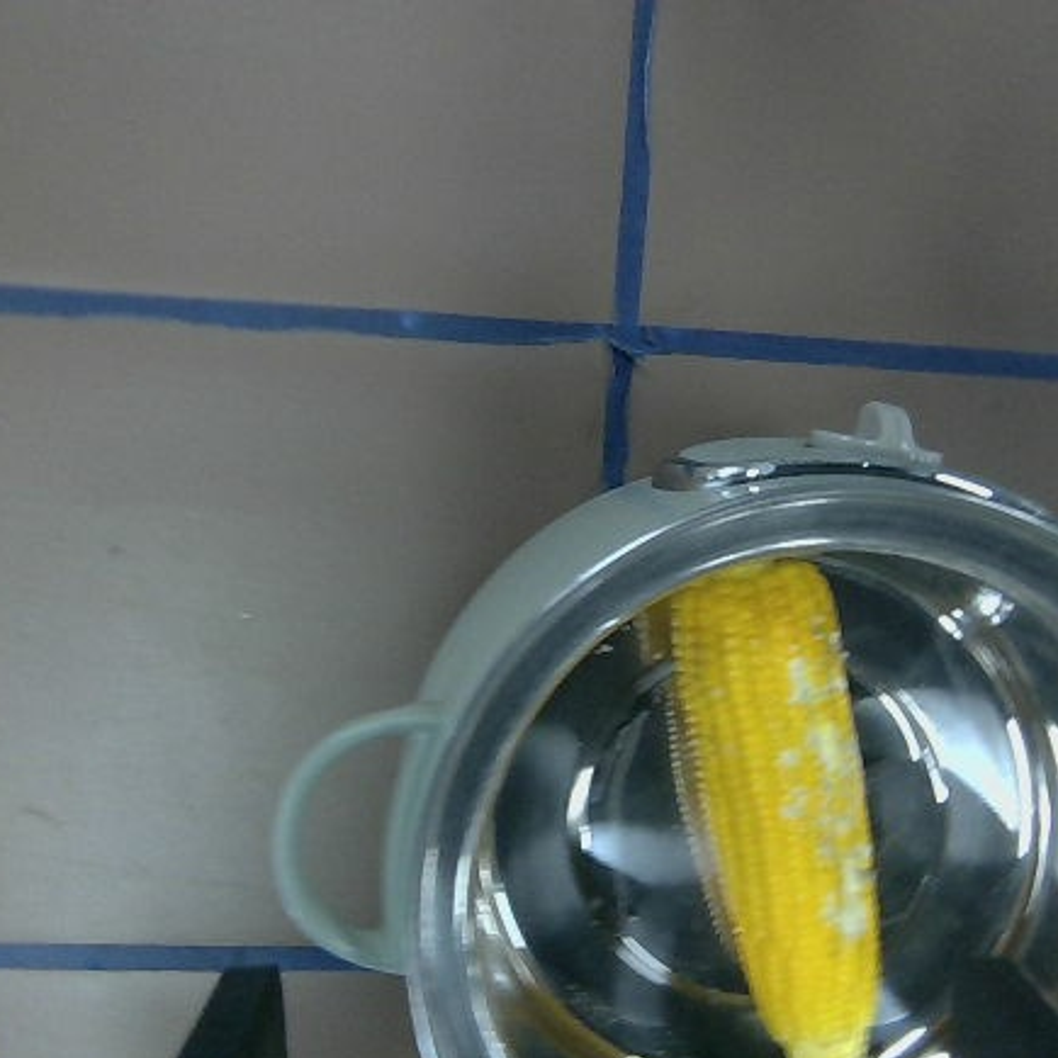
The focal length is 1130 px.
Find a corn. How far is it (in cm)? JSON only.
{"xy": [767, 752], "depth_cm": 35.4}
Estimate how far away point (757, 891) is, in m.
0.366
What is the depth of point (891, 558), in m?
0.373
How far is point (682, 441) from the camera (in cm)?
44.1
